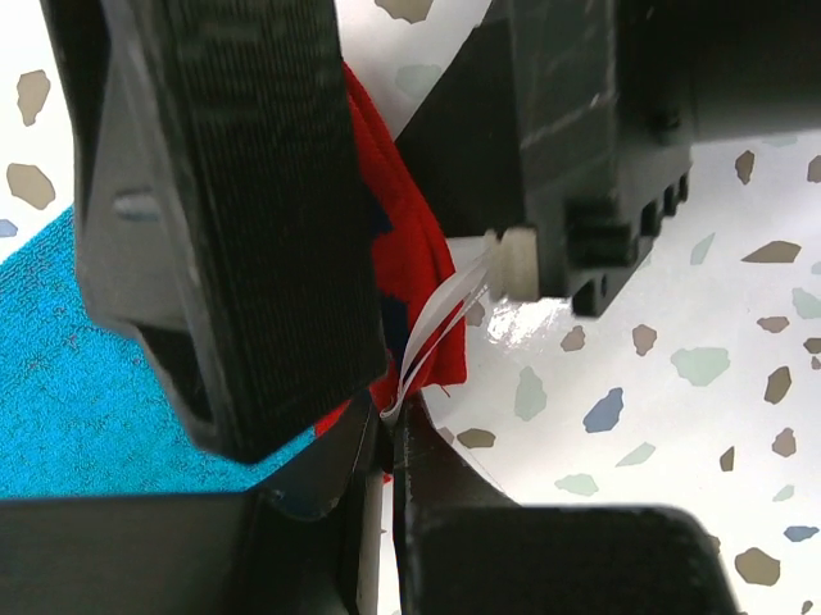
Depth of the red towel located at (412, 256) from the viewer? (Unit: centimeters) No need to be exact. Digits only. 14
